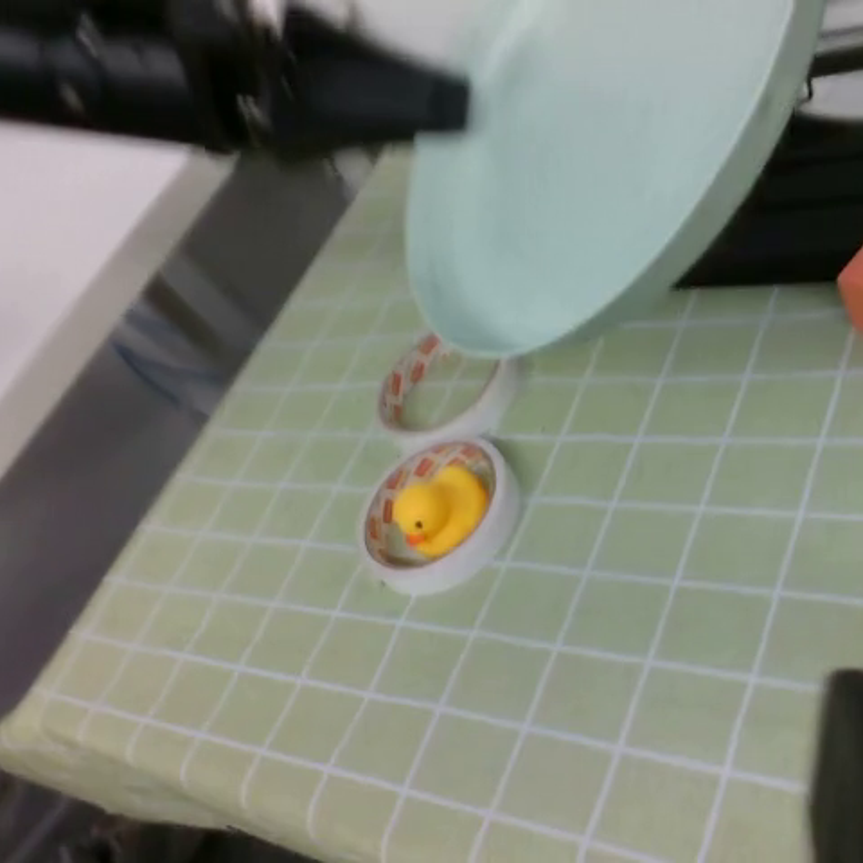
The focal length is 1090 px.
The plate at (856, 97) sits 57.5 cm from the camera.
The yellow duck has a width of 4.8 cm.
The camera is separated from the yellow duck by 55.7 cm.
